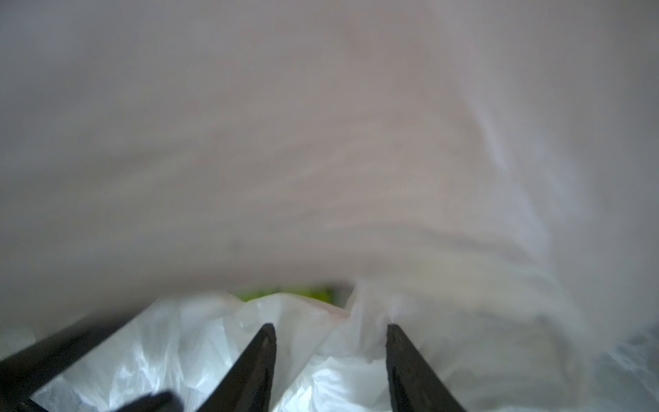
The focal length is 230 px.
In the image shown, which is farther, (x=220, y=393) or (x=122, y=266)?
(x=122, y=266)

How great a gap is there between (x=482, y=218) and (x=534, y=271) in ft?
0.13

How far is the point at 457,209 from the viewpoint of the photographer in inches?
6.08

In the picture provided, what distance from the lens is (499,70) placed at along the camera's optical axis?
0.15 meters

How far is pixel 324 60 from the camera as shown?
7.58 inches

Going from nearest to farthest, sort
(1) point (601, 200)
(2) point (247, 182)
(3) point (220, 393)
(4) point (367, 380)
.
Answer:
(3) point (220, 393), (4) point (367, 380), (1) point (601, 200), (2) point (247, 182)

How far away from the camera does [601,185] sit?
0.13m

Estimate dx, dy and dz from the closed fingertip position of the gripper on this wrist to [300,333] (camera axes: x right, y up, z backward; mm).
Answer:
(-14, -7, -17)

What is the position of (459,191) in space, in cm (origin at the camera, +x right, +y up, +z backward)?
(8.9, 0.9, -15.6)

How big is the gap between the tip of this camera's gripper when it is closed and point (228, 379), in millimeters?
42

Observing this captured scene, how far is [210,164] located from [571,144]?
0.27 metres

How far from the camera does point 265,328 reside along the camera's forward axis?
8.9 centimetres

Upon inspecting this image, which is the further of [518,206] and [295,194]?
[295,194]

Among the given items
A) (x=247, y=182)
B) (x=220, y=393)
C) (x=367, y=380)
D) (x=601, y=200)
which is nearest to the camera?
(x=220, y=393)

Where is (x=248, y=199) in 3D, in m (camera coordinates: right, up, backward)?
(-0.070, 0.005, -0.204)

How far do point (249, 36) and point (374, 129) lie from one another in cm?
15.3

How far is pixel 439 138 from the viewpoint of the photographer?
0.16 m

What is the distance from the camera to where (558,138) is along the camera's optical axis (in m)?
0.14

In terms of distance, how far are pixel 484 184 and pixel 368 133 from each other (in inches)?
3.36

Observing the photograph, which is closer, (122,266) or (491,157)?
(491,157)

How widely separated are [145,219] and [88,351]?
0.14 metres

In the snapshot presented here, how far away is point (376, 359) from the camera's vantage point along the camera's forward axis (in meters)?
0.11

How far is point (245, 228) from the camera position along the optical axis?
201 millimetres

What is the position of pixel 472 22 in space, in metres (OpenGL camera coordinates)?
(0.100, 0.118, -0.159)

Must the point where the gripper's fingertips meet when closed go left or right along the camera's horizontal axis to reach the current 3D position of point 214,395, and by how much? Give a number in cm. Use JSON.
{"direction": "left", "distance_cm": 3.0}

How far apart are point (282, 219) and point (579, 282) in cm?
19.5

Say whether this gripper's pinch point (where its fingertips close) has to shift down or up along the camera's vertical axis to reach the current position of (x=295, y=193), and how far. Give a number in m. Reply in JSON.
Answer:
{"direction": "up", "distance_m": 0.060}
